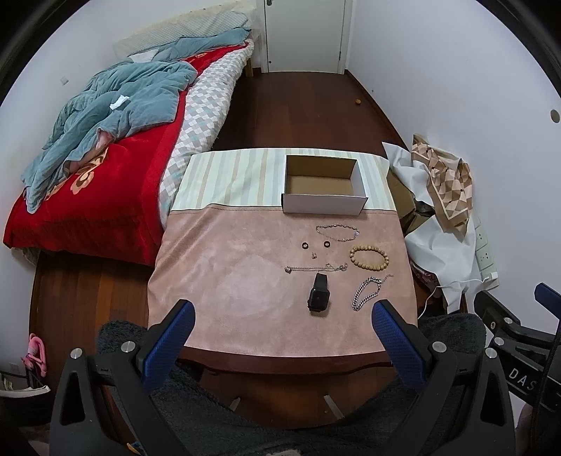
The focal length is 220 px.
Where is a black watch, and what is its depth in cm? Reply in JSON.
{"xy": [319, 296], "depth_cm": 35.5}
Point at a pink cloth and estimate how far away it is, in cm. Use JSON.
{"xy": [224, 280], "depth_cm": 41.6}
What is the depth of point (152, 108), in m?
0.58
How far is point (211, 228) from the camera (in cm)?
46.7
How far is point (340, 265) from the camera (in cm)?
42.7
